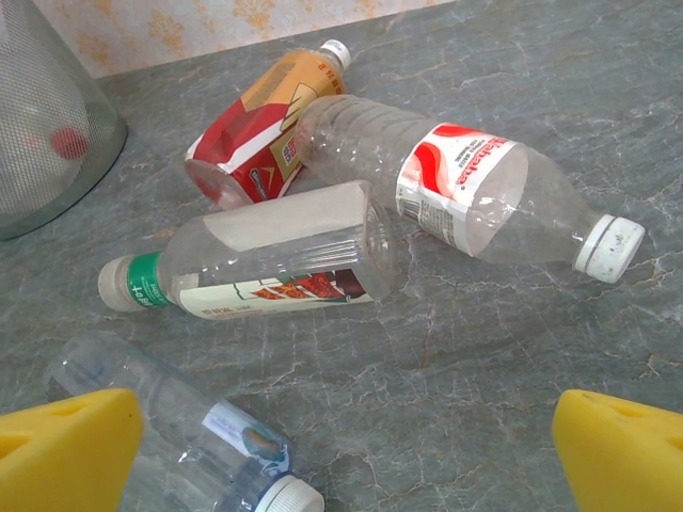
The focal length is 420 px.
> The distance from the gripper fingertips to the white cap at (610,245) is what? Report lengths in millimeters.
approx. 162 millimeters
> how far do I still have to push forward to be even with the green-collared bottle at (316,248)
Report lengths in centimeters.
approx. 12.9 centimeters
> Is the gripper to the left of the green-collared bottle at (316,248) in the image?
no
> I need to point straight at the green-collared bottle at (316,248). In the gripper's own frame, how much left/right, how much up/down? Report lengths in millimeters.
left by 16 millimeters, down by 21 millimeters
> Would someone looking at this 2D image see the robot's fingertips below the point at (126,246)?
yes
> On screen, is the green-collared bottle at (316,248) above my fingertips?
yes
